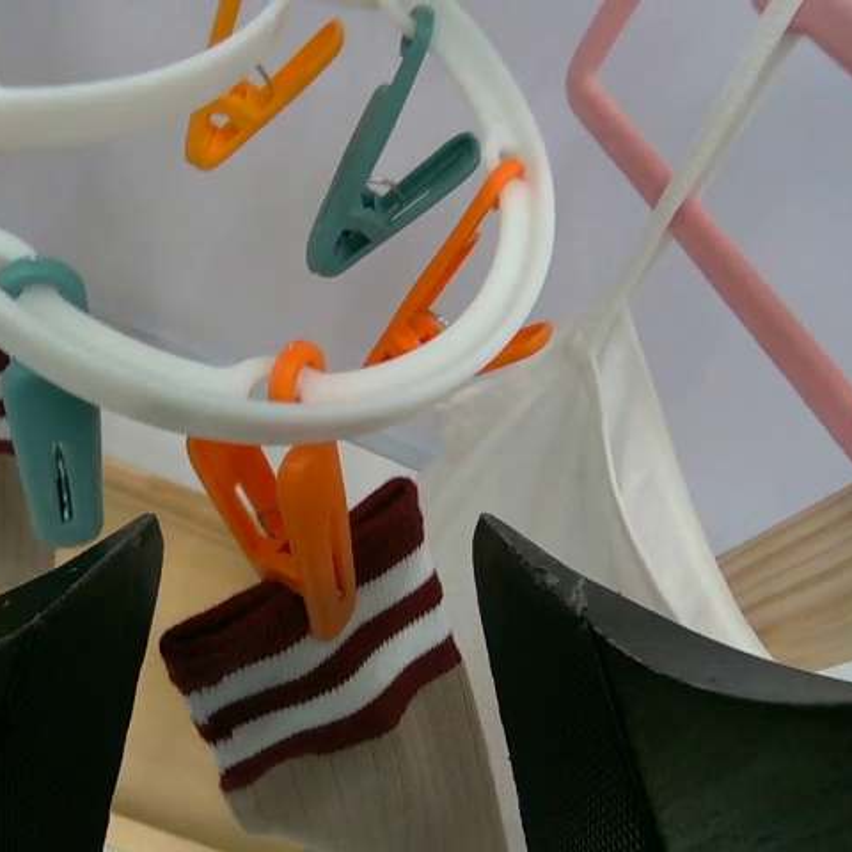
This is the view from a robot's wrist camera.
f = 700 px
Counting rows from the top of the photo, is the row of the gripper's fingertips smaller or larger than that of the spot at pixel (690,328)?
larger

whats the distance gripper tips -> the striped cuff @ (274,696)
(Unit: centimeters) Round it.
approximately 5 centimeters

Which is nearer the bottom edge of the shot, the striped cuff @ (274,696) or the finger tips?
the striped cuff @ (274,696)

